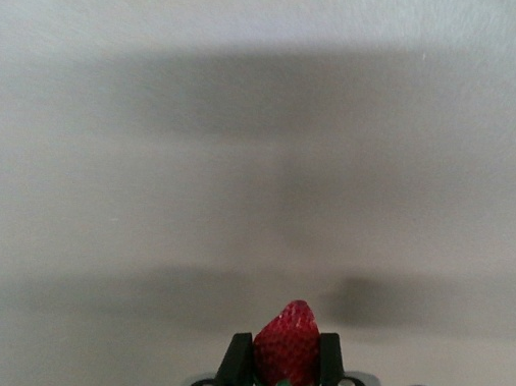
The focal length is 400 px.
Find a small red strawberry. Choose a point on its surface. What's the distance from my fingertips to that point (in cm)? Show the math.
Where the fingertips would meet: at (286, 352), depth ≈ 16.4 cm
Small red strawberry: at (286, 345), depth ≈ 14.5 cm
Forward = object depth - fingertip depth = 14.5 - 16.4 = -1.9 cm
Right of the fingertips ≈ 0.1 cm
Down from the fingertips ≈ -0.9 cm
Straight-line distance = √(forward² + right² + down²) = √((-1.9)² + 0.1² + (-0.9)²) = 2.1 cm
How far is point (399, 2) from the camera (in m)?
0.134
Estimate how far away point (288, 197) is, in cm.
16.8
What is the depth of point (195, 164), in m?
0.167
